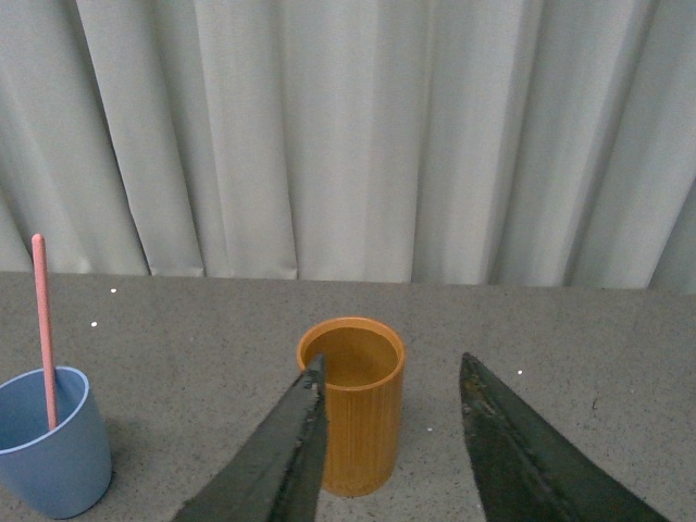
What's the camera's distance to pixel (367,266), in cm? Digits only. 62.9
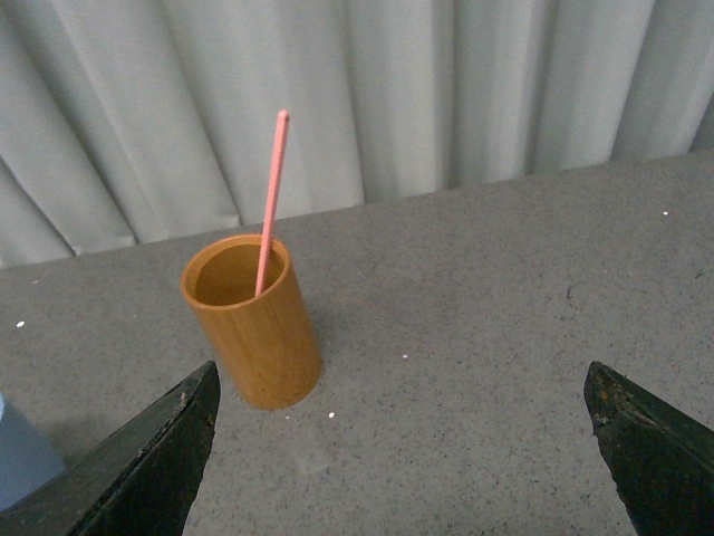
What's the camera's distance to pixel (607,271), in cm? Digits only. 45.6
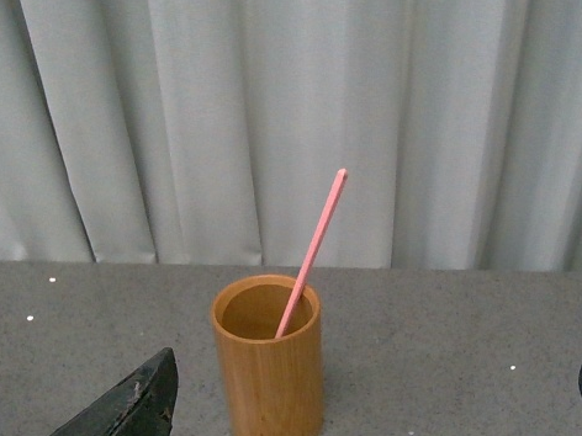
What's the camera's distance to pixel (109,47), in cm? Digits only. 55.4
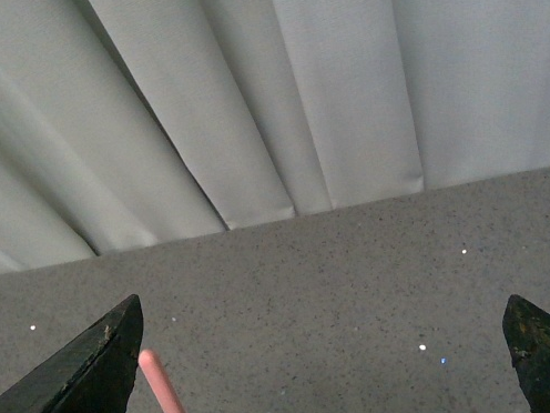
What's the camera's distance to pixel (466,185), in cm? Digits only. 44.7
